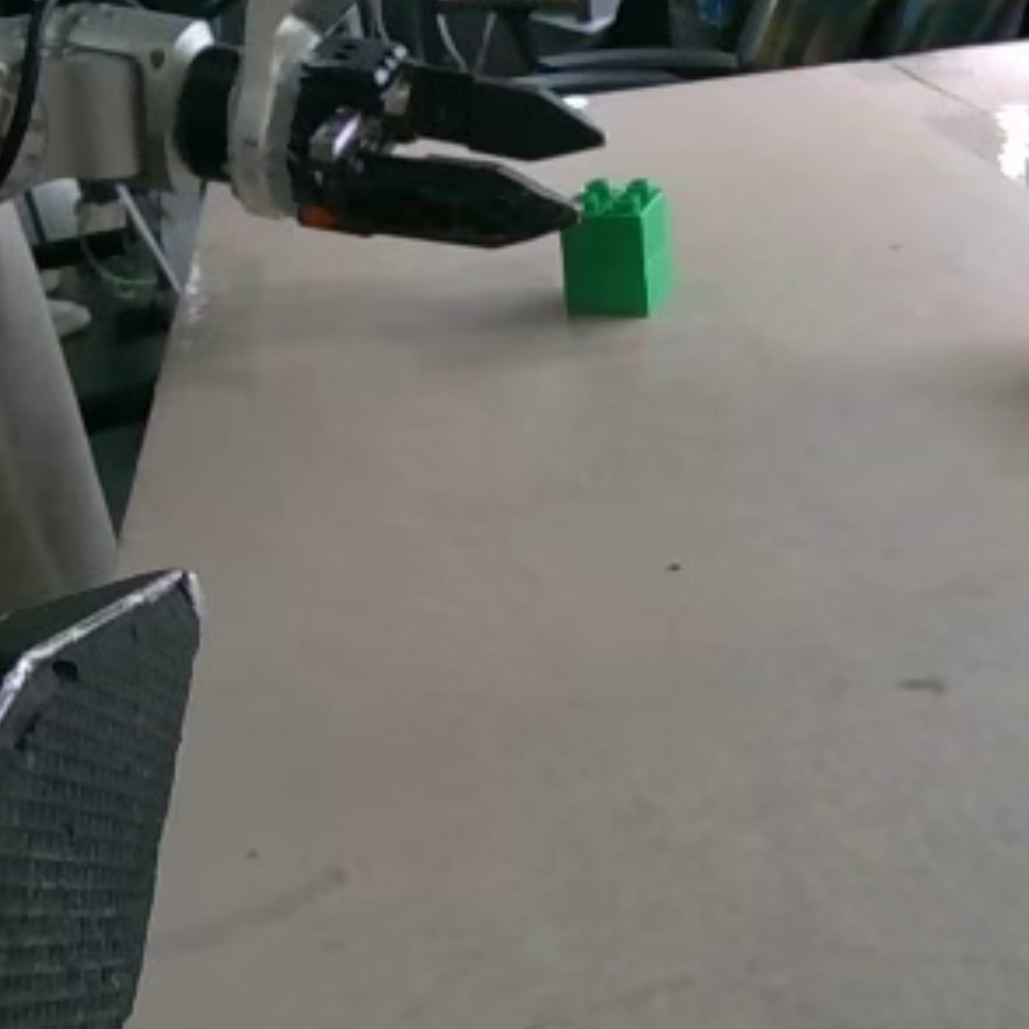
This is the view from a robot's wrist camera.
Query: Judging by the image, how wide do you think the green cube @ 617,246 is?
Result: 3.7 centimeters
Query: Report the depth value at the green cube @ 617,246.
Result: 47.8 centimeters
